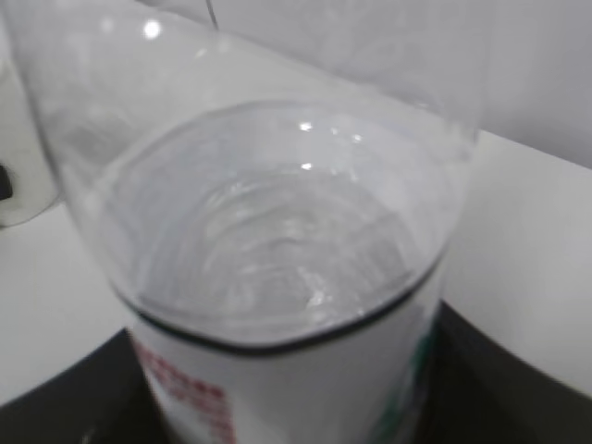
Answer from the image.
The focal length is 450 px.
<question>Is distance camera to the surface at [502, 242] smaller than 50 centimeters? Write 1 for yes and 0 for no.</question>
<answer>1</answer>
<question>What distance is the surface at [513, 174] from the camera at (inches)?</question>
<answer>About 11.1 inches</answer>
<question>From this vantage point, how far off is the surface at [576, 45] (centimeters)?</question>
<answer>About 24.6 centimeters</answer>
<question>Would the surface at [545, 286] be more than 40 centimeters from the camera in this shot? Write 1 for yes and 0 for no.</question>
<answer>0</answer>
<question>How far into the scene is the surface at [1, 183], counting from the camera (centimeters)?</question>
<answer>About 28.6 centimeters</answer>
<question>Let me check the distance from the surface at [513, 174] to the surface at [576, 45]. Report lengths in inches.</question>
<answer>About 3.0 inches</answer>
